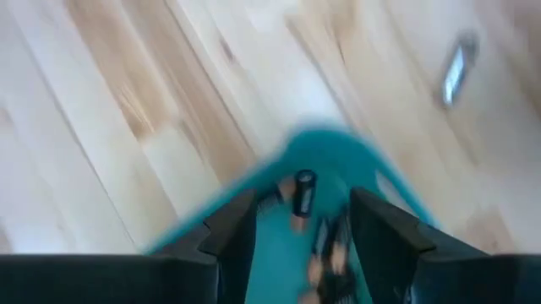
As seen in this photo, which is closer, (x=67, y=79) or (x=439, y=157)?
(x=439, y=157)

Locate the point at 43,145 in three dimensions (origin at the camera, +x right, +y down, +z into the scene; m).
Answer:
(-0.197, -0.007, 0.229)

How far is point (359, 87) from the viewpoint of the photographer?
0.703ft

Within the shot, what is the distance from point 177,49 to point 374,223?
0.212 metres

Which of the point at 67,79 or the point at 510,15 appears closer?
the point at 510,15

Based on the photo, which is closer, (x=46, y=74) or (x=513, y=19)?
(x=513, y=19)

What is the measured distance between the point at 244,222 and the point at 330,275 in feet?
0.483

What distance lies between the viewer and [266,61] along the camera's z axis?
0.220 meters

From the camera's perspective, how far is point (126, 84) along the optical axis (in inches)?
8.93

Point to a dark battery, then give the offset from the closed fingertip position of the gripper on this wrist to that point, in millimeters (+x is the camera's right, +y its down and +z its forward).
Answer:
(302, 193), offset (9, 10, 82)

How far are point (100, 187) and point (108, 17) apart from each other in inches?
5.71

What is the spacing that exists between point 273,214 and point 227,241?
0.148 meters

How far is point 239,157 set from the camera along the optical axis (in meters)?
0.218

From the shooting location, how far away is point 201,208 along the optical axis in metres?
0.219

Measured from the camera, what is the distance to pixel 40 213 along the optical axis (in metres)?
0.227

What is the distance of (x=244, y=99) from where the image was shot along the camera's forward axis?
22.0cm

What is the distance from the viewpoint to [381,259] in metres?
0.076

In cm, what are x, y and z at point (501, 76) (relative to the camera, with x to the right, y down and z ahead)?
(17.5, -6.0, 20.8)
